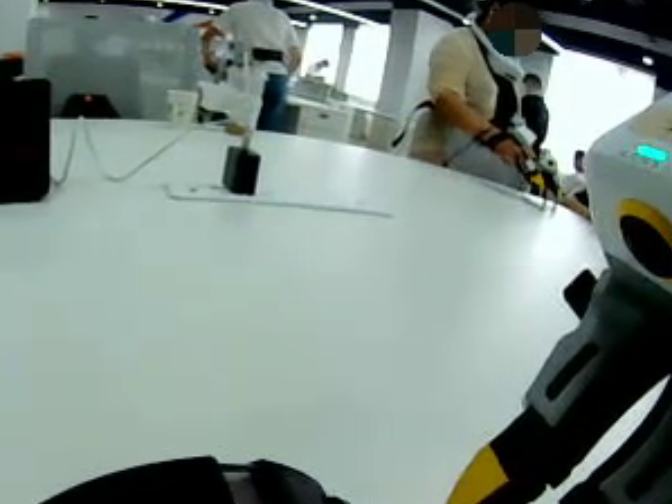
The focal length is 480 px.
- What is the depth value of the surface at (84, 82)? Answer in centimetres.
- Around 105.6 cm.
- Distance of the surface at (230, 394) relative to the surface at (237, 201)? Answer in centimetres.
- Around 35.3 cm.
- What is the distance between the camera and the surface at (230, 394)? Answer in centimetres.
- Around 23.5 cm.
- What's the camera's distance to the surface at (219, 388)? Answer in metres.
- Around 0.237 m.
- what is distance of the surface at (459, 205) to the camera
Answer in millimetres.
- Around 960 mm.
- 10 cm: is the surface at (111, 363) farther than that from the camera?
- Yes.
